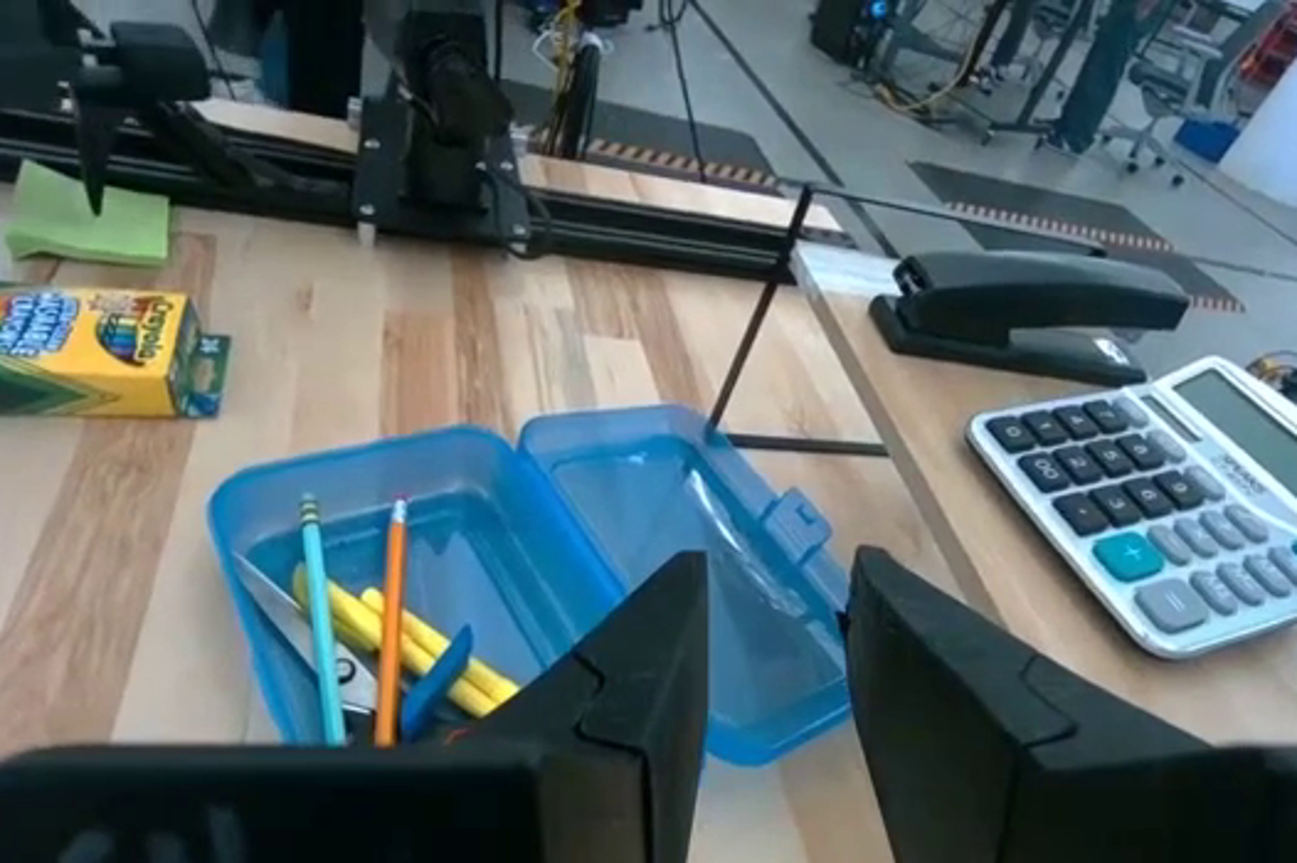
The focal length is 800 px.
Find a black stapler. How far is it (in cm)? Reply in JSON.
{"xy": [980, 304], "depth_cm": 37.5}
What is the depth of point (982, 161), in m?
3.856
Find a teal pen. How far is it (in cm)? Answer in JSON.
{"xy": [311, 533], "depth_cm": 35.9}
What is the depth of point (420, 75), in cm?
52.4
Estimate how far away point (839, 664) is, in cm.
42.3
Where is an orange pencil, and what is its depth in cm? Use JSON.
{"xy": [400, 506], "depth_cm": 39.4}
